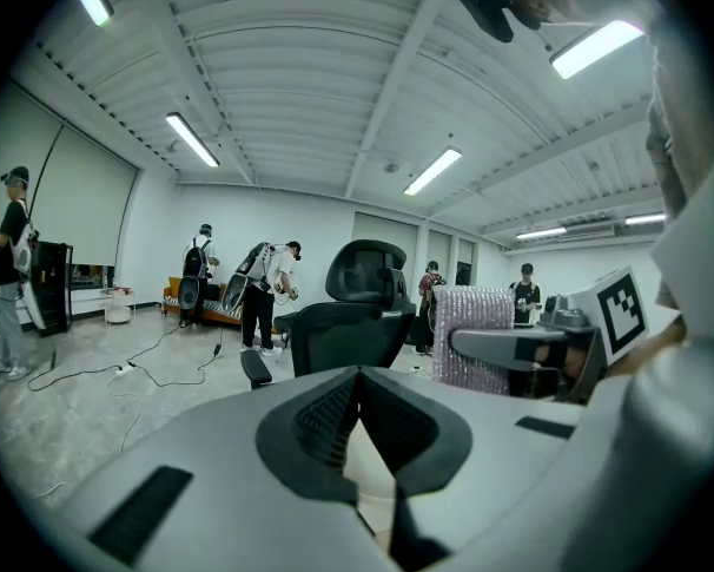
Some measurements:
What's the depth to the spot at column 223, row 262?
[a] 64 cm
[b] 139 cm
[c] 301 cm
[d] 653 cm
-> c
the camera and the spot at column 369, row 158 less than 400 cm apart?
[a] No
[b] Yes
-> b
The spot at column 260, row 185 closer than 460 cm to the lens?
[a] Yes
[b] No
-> a
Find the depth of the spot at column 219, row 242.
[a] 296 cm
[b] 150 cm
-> a
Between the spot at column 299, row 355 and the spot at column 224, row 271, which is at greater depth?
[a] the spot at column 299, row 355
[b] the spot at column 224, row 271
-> b
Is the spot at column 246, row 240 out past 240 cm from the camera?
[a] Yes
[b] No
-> a
